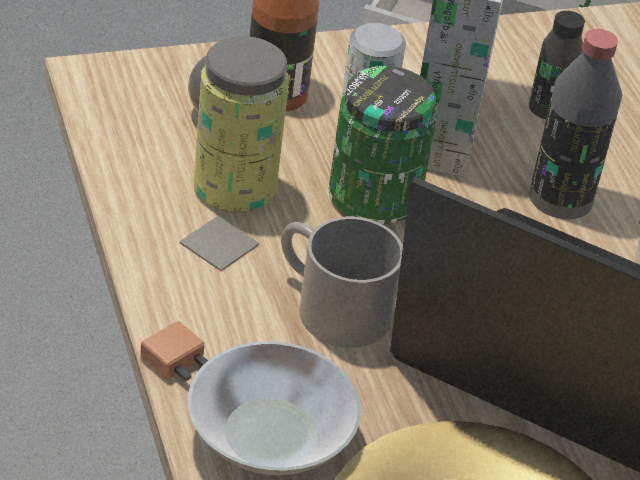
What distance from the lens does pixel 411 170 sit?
1.636 metres

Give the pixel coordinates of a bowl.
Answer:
(274,407)

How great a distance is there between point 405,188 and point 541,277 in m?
0.292

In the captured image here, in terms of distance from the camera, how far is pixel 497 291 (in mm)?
1418

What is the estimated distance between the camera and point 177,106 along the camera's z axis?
1778mm

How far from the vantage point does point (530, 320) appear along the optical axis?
1421 mm

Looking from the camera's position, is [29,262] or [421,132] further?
[29,262]

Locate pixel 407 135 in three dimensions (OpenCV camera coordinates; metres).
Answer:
(0.079, -0.094, 1.605)

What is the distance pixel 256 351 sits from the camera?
58.66 inches

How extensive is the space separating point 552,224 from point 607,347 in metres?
0.323

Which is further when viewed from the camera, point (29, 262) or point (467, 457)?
point (29, 262)

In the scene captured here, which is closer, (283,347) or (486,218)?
(486,218)

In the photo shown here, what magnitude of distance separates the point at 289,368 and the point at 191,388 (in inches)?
3.72

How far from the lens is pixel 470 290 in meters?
1.434

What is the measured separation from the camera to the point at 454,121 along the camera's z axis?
170.0cm

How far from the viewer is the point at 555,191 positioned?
1.691m

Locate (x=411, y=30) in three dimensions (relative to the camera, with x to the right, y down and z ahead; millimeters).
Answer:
(98, -225, 1917)

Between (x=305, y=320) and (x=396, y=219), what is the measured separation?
0.165 meters
